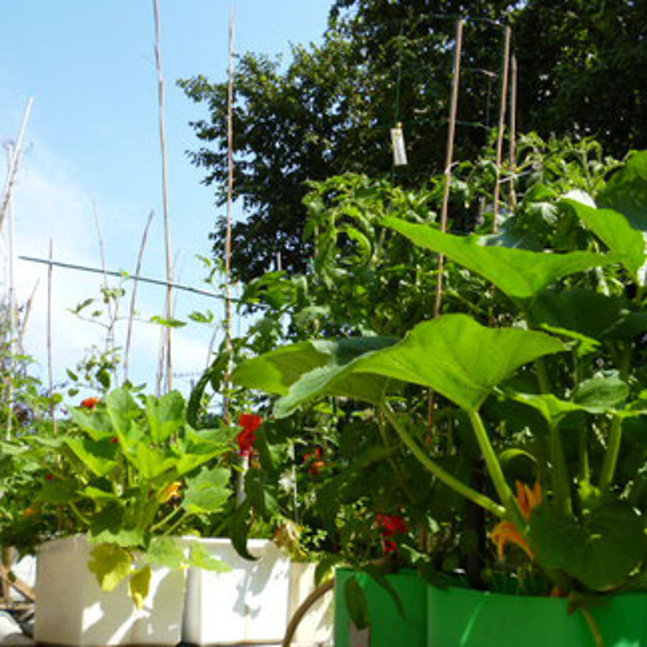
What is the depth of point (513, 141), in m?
1.400
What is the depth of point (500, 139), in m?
1.313
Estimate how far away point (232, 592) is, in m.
1.973
